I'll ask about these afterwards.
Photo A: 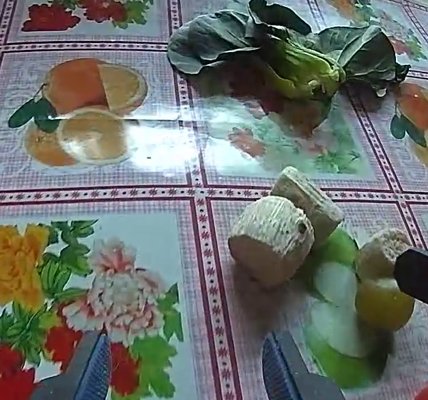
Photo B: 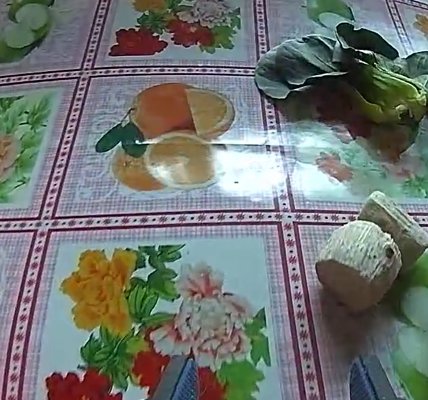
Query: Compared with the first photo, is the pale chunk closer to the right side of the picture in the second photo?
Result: yes
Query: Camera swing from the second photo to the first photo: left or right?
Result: right
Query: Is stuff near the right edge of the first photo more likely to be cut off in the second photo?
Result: yes
